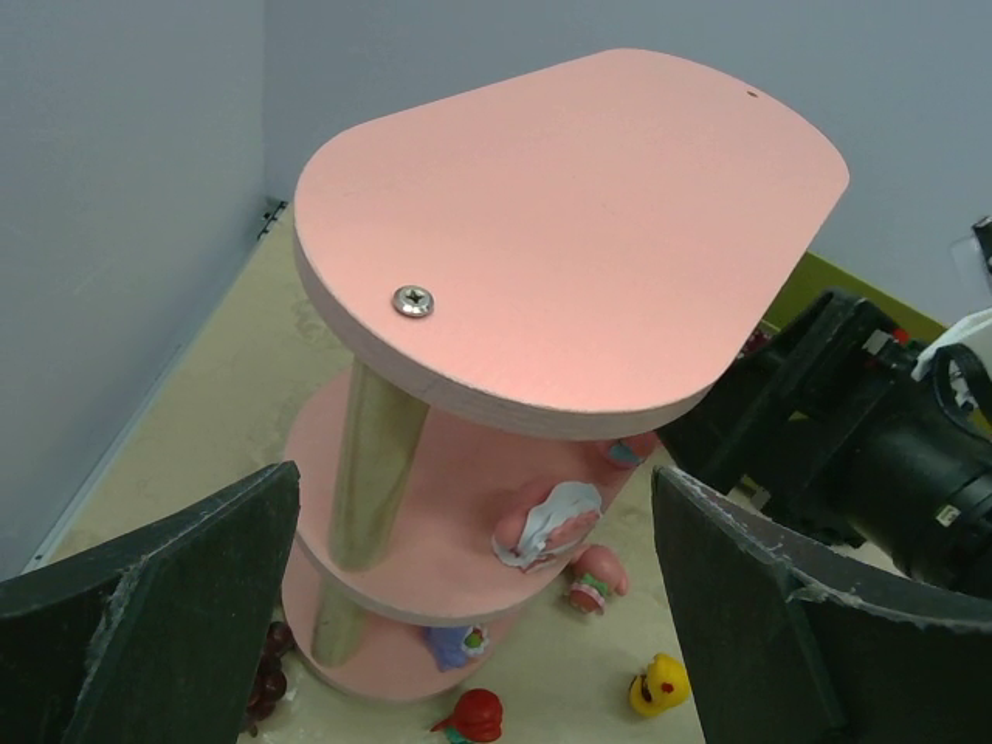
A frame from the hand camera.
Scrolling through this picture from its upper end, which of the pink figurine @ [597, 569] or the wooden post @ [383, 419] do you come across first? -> The wooden post
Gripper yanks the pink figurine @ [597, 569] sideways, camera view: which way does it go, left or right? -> Left
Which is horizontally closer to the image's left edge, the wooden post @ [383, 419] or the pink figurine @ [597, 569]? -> The wooden post
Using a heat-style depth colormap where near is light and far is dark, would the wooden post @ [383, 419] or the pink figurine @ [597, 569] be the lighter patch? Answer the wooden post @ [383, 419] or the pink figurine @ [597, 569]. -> The wooden post
